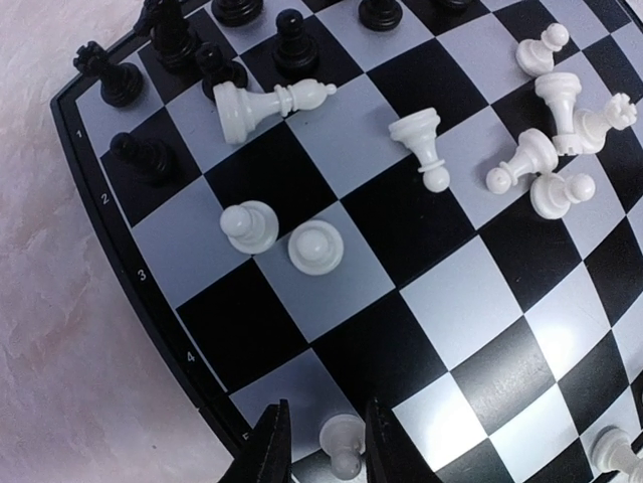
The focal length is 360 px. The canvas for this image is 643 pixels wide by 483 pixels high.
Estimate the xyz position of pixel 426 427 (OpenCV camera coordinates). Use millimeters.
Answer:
(34, 61, 103)

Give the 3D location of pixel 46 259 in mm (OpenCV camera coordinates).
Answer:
(-125, 8, 127)

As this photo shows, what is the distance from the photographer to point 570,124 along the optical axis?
0.317ft

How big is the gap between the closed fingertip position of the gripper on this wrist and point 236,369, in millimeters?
33

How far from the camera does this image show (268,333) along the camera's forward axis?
0.349 ft

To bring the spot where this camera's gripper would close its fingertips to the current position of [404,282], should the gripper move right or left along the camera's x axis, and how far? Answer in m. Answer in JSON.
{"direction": "right", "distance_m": 0.024}

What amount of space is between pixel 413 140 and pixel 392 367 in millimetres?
69

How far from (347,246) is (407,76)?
0.061m

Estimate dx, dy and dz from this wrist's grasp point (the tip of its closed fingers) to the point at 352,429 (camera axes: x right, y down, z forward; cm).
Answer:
(0.8, 0.8, 0.6)

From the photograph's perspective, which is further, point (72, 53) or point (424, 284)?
point (72, 53)

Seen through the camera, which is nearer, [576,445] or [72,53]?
[576,445]

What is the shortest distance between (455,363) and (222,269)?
0.262 ft

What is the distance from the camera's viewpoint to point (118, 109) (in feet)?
0.368

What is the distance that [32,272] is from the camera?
0.416ft

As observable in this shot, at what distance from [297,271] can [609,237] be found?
116 mm

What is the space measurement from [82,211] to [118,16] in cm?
10.1

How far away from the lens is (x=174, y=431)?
0.121 meters

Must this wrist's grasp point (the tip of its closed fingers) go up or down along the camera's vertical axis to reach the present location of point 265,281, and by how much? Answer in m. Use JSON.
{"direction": "up", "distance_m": 0.039}

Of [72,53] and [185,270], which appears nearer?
[185,270]

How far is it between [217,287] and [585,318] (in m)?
0.129

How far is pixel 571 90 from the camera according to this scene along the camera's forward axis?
91mm

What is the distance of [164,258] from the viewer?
4.28 inches

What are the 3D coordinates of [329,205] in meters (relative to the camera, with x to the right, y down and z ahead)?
(0.002, -0.011, 0.107)

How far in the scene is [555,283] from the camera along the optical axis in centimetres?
10.4

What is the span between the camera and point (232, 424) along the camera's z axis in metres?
0.105
